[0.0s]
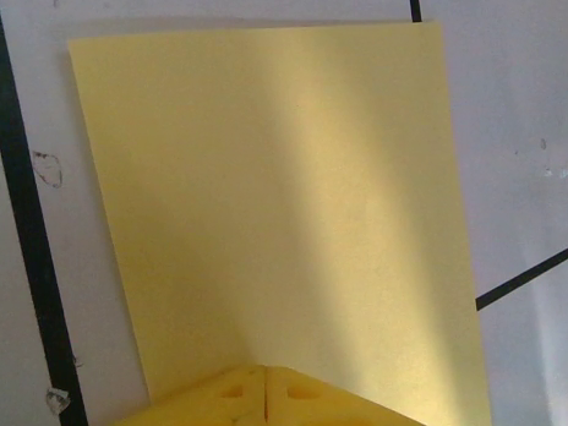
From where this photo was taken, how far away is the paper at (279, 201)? Approximately 9.9 centimeters.
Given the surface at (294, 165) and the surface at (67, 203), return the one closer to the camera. The surface at (67, 203).
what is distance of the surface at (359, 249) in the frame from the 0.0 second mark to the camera Approximately 11.3 centimeters.
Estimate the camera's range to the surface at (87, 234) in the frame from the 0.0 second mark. Approximately 7.5 centimeters.
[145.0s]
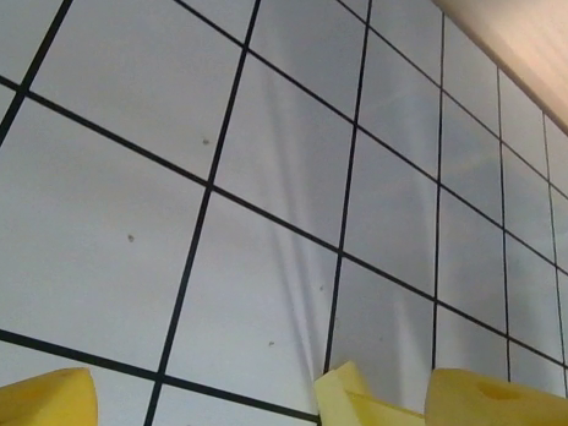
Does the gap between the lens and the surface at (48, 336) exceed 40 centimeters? Nope.
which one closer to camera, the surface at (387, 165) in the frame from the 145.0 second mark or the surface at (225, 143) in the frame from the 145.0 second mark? The surface at (225, 143) in the frame from the 145.0 second mark.
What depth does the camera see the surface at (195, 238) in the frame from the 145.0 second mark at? Approximately 24.3 centimeters.
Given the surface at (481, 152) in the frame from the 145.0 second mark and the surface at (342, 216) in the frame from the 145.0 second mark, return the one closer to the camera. The surface at (342, 216) in the frame from the 145.0 second mark.
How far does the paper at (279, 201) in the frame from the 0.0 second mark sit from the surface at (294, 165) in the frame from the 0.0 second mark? Approximately 0.8 centimeters.
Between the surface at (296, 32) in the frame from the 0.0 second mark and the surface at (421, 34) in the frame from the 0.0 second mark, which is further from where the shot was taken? The surface at (421, 34) in the frame from the 0.0 second mark.
